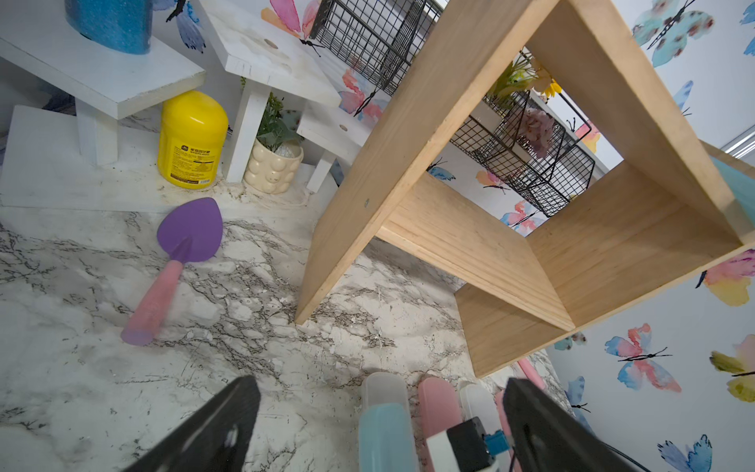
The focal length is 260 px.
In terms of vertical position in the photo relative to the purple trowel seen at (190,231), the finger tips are further down.
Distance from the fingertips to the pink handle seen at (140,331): 0.289 metres.
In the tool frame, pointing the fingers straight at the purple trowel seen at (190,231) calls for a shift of 0.264 metres to the left and 0.067 metres down.
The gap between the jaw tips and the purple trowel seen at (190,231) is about 0.382 metres.
